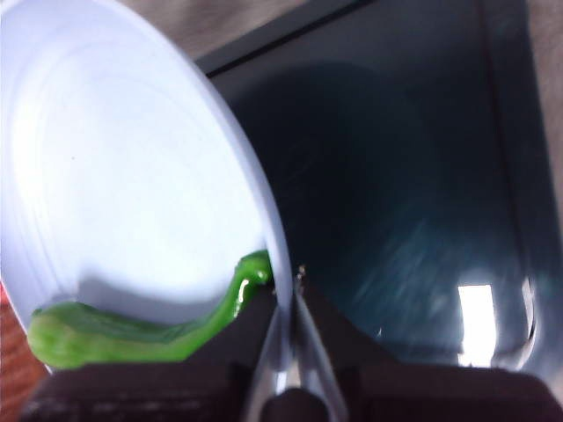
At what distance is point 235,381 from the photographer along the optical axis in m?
0.064

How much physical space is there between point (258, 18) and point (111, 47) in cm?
7.5

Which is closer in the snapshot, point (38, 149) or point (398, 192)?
point (398, 192)

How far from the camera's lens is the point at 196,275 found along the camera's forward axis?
0.546 feet

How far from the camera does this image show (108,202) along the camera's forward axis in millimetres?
186

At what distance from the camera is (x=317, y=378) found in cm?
9.2

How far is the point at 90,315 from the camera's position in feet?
0.640

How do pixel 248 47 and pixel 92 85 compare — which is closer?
pixel 92 85

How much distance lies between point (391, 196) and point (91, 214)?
0.143 metres

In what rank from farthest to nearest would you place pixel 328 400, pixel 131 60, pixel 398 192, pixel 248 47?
pixel 248 47
pixel 398 192
pixel 131 60
pixel 328 400

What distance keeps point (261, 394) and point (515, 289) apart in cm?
10.8

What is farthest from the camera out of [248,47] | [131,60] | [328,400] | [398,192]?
[248,47]

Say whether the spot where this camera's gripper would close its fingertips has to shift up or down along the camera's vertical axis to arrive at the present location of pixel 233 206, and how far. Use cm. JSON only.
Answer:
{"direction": "up", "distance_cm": 3.1}

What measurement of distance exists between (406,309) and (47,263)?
0.190 metres

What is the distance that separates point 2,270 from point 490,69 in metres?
0.249

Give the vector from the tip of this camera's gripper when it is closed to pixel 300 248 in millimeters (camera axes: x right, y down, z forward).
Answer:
(5, -10, 77)

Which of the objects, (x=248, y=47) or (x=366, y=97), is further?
(x=248, y=47)

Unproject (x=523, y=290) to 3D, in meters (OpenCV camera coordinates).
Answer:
(0.086, 0.030, 0.146)

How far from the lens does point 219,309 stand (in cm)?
13.8

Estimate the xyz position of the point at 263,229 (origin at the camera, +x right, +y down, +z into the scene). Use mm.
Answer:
(-7, 5, 110)

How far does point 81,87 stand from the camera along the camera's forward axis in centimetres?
16.6

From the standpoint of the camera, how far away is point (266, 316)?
9.9 centimetres

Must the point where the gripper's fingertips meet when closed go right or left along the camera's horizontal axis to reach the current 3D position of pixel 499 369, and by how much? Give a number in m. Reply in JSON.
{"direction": "right", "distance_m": 0.030}

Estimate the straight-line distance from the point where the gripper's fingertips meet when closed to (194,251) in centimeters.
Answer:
5.8

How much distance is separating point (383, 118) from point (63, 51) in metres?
0.132

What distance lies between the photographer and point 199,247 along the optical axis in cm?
16.1

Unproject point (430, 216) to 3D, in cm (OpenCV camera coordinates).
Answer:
(5.7, 0.3, 16.1)
